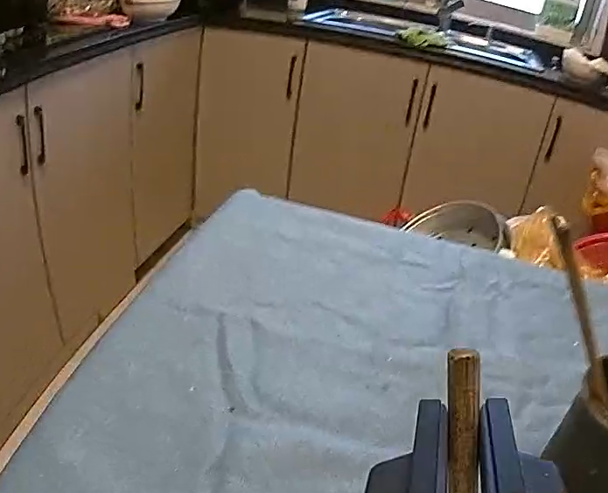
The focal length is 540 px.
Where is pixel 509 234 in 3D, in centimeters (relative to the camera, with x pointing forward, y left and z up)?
(87.3, -35.0, 2.2)

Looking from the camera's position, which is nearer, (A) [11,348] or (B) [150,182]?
(A) [11,348]

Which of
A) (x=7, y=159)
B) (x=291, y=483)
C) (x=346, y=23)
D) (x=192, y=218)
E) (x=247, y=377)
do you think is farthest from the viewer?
(x=192, y=218)

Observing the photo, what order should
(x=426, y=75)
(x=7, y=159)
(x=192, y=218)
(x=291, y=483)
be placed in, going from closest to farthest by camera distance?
(x=291, y=483)
(x=7, y=159)
(x=426, y=75)
(x=192, y=218)

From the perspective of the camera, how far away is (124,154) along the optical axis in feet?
4.628

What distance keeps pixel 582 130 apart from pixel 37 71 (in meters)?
1.394

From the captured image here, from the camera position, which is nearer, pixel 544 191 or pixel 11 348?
pixel 11 348

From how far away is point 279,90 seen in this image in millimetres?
1601

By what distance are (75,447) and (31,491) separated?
48mm

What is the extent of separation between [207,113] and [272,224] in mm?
1212

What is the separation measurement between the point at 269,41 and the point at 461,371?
5.164ft

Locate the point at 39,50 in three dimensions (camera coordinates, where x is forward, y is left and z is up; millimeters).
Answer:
(1061, 627, 435)

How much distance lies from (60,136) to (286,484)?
1050mm

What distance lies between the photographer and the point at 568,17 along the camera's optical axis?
1.694 m

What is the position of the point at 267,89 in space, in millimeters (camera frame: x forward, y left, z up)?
(1613, 129, 478)

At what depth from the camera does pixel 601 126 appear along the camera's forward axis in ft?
4.314

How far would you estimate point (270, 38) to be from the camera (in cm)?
153.2

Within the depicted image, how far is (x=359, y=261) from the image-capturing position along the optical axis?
1.885 feet

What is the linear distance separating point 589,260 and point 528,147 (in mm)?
567

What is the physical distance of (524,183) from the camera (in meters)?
1.479

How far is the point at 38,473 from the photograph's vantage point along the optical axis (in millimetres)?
319

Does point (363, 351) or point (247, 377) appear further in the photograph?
point (363, 351)

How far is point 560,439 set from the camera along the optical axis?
1.077ft
